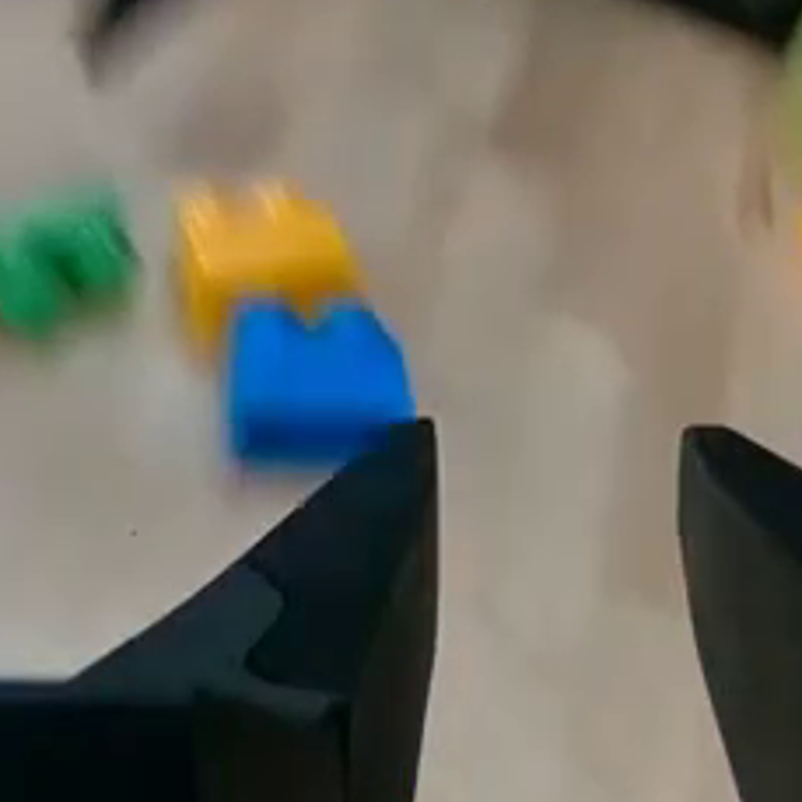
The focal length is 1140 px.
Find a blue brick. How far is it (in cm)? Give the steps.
Position in the image: (320, 376)
Edge pixels: (229, 383), (408, 383)
Span in pixels = 408 - 229 = 179 px
Physical span ~ 6.5 cm
Depth = focal length * physical span / span in pixels = 1140 * 6.5 / 179 = 41.4 cm
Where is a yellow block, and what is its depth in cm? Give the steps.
Position in the image: (257, 236)
Edge pixels: (180, 280), (334, 221)
Span in pixels = sqrt((334 - 180)**2 + (280 - 221)**2) = 165 px
Physical span ~ 6.7 cm
Depth = focal length * physical span / span in pixels = 1140 * 6.7 / 165 = 46.3 cm
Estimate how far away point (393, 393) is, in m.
0.418
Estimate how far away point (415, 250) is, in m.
0.518
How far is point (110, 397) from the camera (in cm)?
42.1
